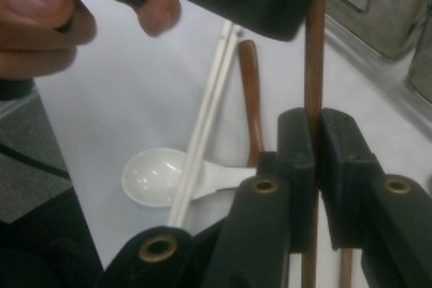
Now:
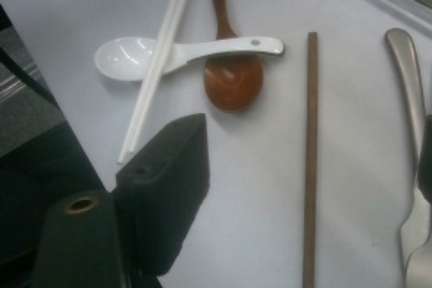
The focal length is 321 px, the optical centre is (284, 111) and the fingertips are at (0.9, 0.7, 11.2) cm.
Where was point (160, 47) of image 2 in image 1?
[190, 164]
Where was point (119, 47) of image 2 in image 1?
[148, 165]
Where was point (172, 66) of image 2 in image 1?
[201, 193]
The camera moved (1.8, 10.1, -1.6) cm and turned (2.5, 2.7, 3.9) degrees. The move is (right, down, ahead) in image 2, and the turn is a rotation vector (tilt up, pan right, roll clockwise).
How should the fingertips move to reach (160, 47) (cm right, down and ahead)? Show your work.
Same point in image 1: (190, 164)
Lens distortion: small
Corrected for the turn = (190, 164) rotated by (-2.5, -2.7, -3.9) degrees = (177, 186)
Disparity in y = 186 - 47 = 139 px
Pixels from centre = 186 - 111 = 75 px
Depth = (focal length * move down - pixels from centre * move ahead) / disparity = (321 * 10.1 - 75 * (-1.6)) / 139 = (3242.1 - (-120)) / 139 = 3362.1 / 139 = 24.2 cm
Right of the camera = (x - centre x) * depth / focal length = (160 - 284) * 24.2 / 321 = -9.3 cm
Down from the camera = (y - centre y) * depth / focal length = (47 - 111) * 24.2 / 321 = -4.8 cm
Offset = (right, down, depth) - fingertips = (-9.3, -4.8, 24.2) - (0.9, 0.7, 11.2) = (-10.2, -5.5, 13.0) cm
Is that point where the fingertips would close? no
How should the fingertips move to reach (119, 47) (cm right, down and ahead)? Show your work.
Same point in image 1: (148, 165)
Lens distortion: small
Corrected for the turn = (148, 165) rotated by (-2.5, -2.7, -3.9) degrees = (133, 191)
Disparity in y = 191 - 47 = 144 px
Pixels from centre = 191 - 111 = 80 px
Depth = (focal length * move down - pixels from centre * move ahead) / disparity = (321 * 10.1 - 80 * (-1.6)) / 144 = (3242.1 - (-128)) / 144 = 3370.1 / 144 = 23.4 cm
Right of the camera = (x - centre x) * depth / focal length = (119 - 284) * 23.4 / 321 = -12.0 cm
Down from the camera = (y - centre y) * depth / focal length = (47 - 111) * 23.4 / 321 = -4.7 cm
Offset = (right, down, depth) - fingertips = (-12.0, -4.7, 23.4) - (0.9, 0.7, 11.2) = (-12.9, -5.4, 12.2) cm
Is that point where the fingertips would close? no
